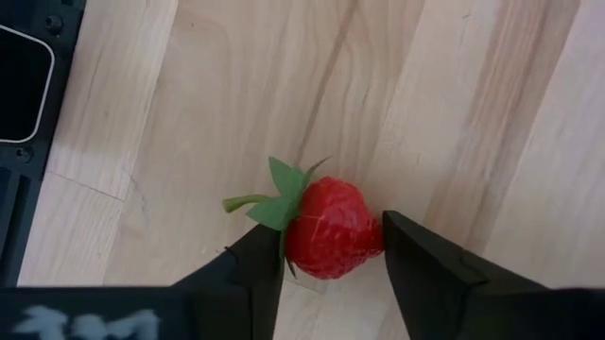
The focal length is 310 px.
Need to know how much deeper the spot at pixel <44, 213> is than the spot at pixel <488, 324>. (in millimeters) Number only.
89

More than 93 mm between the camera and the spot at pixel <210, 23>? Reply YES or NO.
YES

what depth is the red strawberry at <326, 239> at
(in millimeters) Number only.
88

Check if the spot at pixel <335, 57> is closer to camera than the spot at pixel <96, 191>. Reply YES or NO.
YES

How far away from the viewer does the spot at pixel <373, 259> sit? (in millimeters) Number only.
112

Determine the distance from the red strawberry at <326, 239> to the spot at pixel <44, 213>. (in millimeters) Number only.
138

